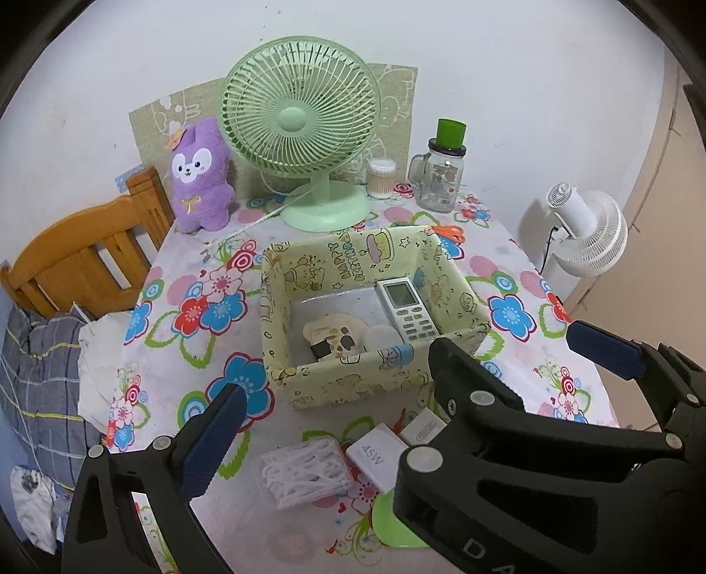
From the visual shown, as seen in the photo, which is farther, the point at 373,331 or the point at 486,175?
the point at 486,175

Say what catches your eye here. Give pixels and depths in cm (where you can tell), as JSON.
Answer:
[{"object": "wooden chair", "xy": [80, 261]}, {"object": "yellow cartoon-print box", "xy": [353, 384], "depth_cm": 22.4}, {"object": "white fan", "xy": [587, 230]}, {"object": "white remote", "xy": [406, 309], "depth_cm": 31.6}, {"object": "green desk fan", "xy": [305, 133], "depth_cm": 28.0}]

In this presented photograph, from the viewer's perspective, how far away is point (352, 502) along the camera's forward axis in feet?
0.689

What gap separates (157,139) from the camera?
362 mm

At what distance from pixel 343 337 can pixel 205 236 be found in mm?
361

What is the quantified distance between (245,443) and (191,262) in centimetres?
32.8

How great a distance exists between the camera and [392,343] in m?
0.286

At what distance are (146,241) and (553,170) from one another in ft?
3.869

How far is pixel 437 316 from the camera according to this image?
0.306 metres

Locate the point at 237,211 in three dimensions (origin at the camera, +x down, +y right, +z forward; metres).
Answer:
(-0.203, -0.248, 0.503)

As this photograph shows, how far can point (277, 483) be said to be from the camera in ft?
0.667

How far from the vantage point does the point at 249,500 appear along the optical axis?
203 millimetres

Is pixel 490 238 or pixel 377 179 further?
pixel 377 179

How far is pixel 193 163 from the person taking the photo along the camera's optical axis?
37.4cm

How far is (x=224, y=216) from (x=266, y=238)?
0.113 m

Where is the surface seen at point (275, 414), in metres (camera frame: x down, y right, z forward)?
(0.112, -0.085, 0.263)

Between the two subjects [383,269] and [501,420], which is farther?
[383,269]

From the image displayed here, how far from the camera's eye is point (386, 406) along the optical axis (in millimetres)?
273
